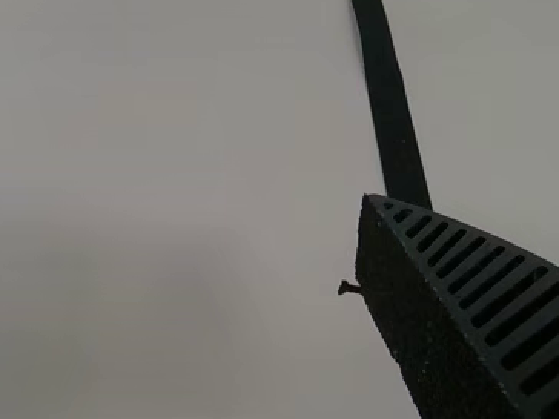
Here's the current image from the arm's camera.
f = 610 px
1. Compare the point at 26,376 with the point at 145,129: which one is closer to the camera?
the point at 26,376
2. Check whether the distance from the camera to the black strip at 386,86 is below 7 inches. True or false?
false
3. The point at 166,77 to the point at 252,14, how far?
around 3.6 inches
